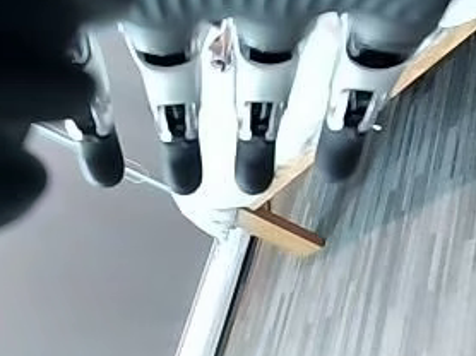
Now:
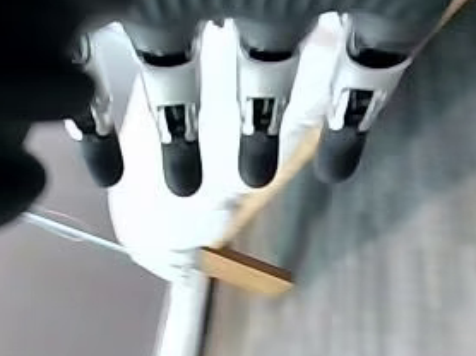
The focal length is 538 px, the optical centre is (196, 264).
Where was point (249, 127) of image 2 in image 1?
moved
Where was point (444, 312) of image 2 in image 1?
[436, 295]
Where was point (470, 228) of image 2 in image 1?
[475, 223]
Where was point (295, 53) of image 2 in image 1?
on the gripper
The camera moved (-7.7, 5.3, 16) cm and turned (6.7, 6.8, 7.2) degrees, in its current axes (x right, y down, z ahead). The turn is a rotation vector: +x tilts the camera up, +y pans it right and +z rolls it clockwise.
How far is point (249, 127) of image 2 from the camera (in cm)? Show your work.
In image 1: it moved, so can't triangulate
Depth by eye ≈ 16.8 cm
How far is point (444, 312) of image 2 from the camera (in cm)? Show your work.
In image 1: (436, 295)
Lens distortion: small
Without the rotation = (436, 295) rotated by (-6.7, -6.8, -7.2) degrees = (371, 330)
Disparity in x = 371 − 444 = -73 px
Pixels from centre = 371 − 196 = 175 px
Depth = (focal length × move right − pixels from centre × move ahead) ÷ disparity = (538 × (-7.7) − 175 × 16) ÷ (-73) = (-4142.6 − 2800) ÷ (-73) = -6942.6 ÷ (-73) = 95.1 cm
